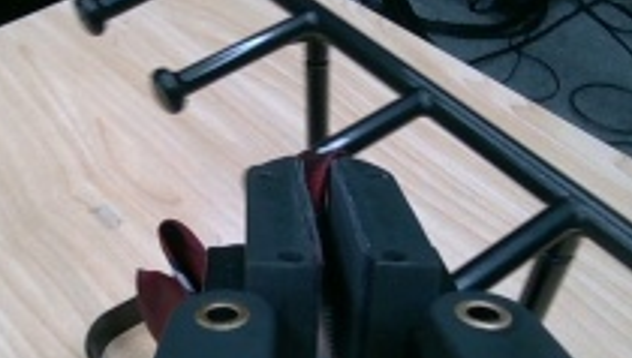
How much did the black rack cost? I can't tell its price from the photo.
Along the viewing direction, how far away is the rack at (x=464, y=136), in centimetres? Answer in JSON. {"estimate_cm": 15.7}
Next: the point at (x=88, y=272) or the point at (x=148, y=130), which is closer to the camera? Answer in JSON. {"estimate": "point at (x=88, y=272)"}
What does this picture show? A black gripper with dark red fabric between its jaws is over a light wooden surface, with a black pegged rack behind it and cables in the top right.
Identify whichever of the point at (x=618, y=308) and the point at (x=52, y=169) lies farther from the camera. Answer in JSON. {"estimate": "point at (x=52, y=169)"}
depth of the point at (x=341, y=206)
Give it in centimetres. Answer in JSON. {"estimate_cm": 9.5}
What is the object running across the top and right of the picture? A black rack with pegs
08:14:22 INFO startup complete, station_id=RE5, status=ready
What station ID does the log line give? RE5
